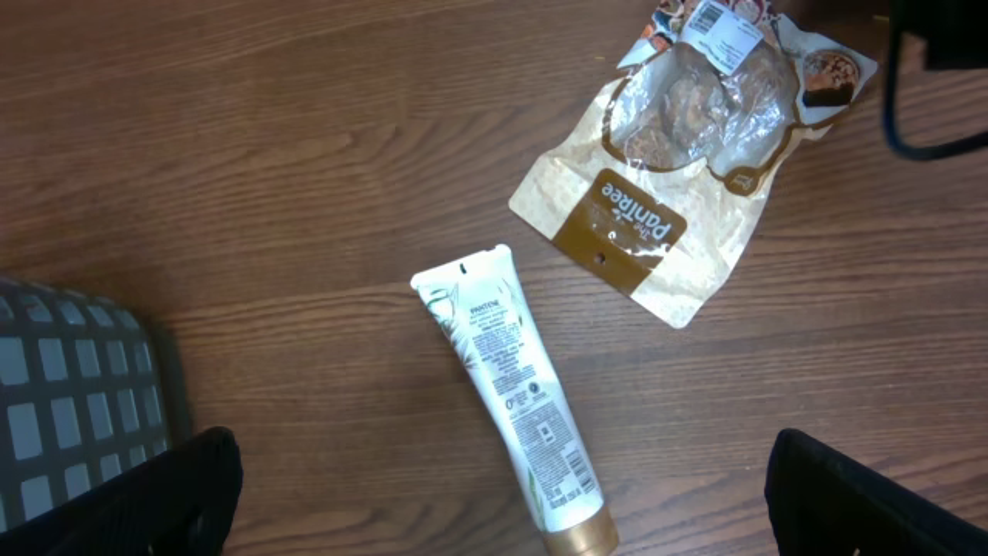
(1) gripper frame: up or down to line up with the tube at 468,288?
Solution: down
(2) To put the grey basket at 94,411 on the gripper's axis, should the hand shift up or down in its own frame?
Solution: down
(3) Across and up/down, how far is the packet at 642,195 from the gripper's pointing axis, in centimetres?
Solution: 10.3 centimetres to the right and 3.0 centimetres down
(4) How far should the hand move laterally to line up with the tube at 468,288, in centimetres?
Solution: 2.0 centimetres to the left
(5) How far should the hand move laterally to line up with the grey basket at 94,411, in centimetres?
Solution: 22.9 centimetres to the left
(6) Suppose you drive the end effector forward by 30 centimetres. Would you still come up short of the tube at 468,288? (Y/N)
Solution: N
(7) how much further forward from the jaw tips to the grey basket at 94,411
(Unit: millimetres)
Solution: about 149 millimetres
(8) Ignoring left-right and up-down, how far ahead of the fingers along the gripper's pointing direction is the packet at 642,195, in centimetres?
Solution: about 27.4 centimetres
